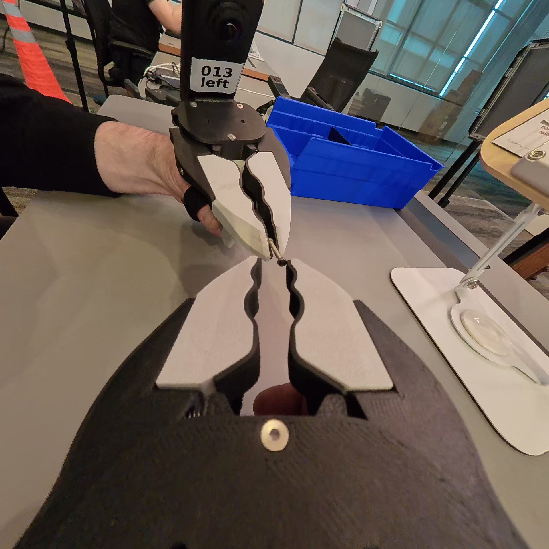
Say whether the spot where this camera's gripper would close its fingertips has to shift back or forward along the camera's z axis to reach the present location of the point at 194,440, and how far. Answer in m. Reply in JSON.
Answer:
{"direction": "back", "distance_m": 0.096}

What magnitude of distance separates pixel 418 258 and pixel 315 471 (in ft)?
1.374

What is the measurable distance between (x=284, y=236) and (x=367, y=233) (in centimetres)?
27.7

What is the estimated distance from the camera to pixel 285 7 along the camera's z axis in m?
3.579

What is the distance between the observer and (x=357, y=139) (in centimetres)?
55.2

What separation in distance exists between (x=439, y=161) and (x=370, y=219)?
5.093 metres

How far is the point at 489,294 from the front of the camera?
36.9 cm

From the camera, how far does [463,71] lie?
4402mm

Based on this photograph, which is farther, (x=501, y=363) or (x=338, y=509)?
(x=501, y=363)

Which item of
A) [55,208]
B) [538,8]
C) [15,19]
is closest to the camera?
[55,208]

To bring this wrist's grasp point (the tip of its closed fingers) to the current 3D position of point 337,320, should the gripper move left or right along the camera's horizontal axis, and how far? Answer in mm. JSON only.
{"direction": "right", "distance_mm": 23}

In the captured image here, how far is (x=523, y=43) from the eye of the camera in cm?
403.2

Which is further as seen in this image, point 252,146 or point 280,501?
point 252,146

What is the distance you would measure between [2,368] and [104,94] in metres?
3.242

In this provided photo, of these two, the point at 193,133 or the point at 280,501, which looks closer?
the point at 280,501

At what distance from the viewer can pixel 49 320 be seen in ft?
0.585

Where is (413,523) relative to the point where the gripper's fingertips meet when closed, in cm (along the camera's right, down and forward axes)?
(2.3, 5.0, -10.6)

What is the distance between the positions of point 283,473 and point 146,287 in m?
0.215

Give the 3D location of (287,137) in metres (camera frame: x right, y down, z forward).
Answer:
(0.029, -0.303, 0.511)

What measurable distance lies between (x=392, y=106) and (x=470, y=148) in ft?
13.589

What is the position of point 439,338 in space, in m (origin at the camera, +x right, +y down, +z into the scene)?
(0.194, 0.075, 0.270)

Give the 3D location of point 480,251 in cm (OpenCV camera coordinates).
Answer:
(41.9, -4.6, 46.8)

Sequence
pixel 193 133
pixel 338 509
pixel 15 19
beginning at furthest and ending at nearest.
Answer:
pixel 15 19 → pixel 193 133 → pixel 338 509

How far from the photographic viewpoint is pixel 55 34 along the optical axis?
10.349ft

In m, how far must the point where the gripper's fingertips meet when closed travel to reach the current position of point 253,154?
0.103

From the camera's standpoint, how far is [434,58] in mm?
4222

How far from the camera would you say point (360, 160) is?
1.232ft
